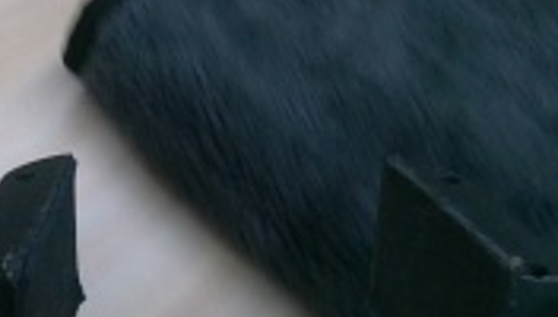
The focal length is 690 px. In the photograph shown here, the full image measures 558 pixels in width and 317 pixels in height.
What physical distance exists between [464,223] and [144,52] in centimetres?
10.3

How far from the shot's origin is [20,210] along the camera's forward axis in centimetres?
8.2

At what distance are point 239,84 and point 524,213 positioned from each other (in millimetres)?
71

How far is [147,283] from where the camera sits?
5.99 inches

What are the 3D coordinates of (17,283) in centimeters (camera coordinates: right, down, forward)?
(-2.7, 1.3, 6.8)

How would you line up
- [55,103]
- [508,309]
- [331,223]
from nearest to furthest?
[508,309], [331,223], [55,103]

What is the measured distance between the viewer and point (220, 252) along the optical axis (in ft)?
0.524

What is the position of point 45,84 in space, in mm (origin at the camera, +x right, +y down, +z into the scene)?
(-63, -20, 178)

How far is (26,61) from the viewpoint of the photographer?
0.181 meters

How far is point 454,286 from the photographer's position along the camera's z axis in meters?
0.084

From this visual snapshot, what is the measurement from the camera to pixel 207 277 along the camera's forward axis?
0.156 metres

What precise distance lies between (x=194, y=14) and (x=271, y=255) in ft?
0.213

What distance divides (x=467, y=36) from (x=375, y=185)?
60 millimetres

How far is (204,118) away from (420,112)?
5.4 centimetres

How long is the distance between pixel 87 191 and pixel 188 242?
1.09 inches

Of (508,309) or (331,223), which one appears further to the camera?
(331,223)

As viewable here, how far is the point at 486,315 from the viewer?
0.255ft

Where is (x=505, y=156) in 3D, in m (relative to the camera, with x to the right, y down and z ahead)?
(0.053, 0.000, 0.175)

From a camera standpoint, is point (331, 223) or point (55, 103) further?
point (55, 103)

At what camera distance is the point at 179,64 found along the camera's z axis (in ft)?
0.539

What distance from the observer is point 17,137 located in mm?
167

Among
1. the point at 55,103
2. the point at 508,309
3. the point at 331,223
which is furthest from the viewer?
the point at 55,103
